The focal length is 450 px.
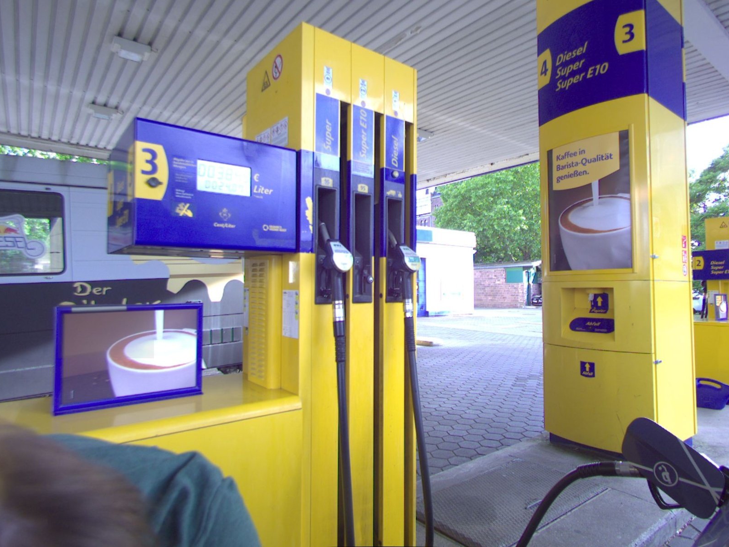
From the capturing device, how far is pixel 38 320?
172 inches

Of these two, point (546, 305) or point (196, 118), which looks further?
point (546, 305)

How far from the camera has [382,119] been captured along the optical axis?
160 cm

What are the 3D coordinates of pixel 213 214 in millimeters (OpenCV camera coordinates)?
(-413, -155, 1258)

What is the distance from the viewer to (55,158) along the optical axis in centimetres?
467

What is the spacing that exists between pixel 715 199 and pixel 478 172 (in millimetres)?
18009

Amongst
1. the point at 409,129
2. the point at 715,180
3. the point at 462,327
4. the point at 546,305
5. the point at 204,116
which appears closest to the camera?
the point at 204,116

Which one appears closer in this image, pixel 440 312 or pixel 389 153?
pixel 389 153

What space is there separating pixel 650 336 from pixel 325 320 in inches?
480

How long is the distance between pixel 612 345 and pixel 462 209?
91.4 ft

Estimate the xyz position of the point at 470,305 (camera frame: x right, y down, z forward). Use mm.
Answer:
(6014, 1749, 25291)

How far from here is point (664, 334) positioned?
15.1 meters

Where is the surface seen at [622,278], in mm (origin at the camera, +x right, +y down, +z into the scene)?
(1916, 34, 3278)

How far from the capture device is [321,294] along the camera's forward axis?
69.8ft

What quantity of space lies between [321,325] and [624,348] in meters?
10.8

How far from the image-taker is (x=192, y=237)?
142 centimetres

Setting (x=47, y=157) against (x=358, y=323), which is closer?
(x=47, y=157)

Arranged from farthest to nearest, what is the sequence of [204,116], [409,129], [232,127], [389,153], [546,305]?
[546,305], [389,153], [409,129], [232,127], [204,116]

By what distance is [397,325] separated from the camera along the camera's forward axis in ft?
35.7

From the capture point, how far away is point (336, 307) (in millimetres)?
20124

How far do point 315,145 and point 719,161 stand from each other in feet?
91.0

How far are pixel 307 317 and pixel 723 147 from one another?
23090mm

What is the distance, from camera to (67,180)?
4587mm
